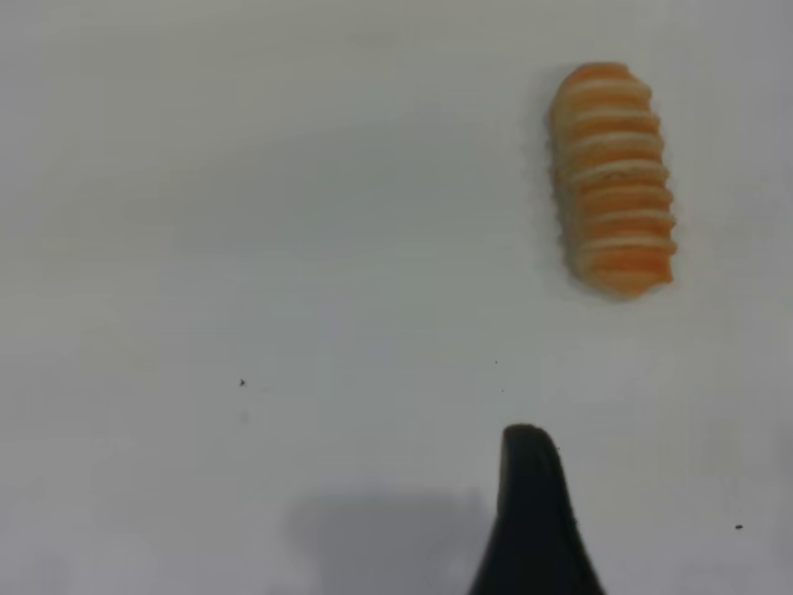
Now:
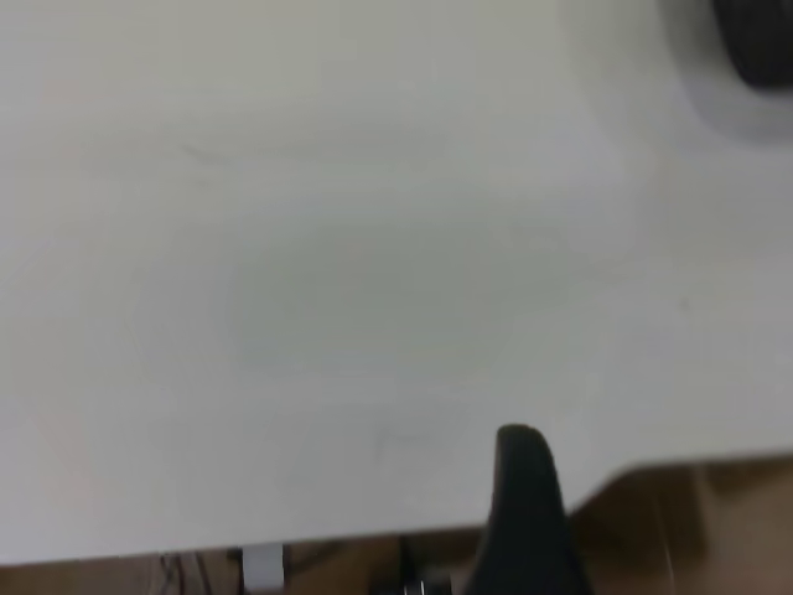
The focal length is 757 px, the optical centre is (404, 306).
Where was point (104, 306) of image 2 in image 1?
[153, 558]
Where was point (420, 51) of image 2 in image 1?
[457, 244]
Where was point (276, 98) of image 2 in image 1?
[312, 309]
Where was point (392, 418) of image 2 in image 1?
out of view
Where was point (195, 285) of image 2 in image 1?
[241, 529]
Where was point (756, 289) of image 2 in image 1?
out of view
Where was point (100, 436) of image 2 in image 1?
out of view
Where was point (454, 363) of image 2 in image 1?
out of view
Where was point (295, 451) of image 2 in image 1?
out of view
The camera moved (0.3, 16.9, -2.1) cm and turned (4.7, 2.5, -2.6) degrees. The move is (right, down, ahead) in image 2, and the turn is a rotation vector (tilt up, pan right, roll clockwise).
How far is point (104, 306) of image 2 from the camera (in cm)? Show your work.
In image 1: (153, 558)
Lens distortion: small
With the camera's turn undone = (153, 558) rotated by (-4.7, -2.5, 2.6) degrees = (94, 621)
Shift in y = 621 - 306 = 315 px
Pixels from centre = 621 - 306 = 315 px
Depth = (focal length × move down - pixels from centre × move ahead) / shift = (757 × 16.9 - 315 × (-2.1)) / 315 = (12793.3 - (-661.5)) / 315 = 13454.8 / 315 = 42.7 cm
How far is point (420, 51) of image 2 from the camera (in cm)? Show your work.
In image 1: (457, 244)
Lens distortion: small
With the camera's turn undone = (457, 244) rotated by (-4.7, -2.5, 2.6) degrees = (425, 308)
Shift in y = 308 - 51 = 257 px
Pixels from centre = 308 - 306 = 2 px
Depth = (focal length × move down - pixels from centre × move ahead) / shift = (757 × 16.9 - 2 × (-2.1)) / 257 = (12793.3 - (-4.2)) / 257 = 12797.5 / 257 = 49.8 cm
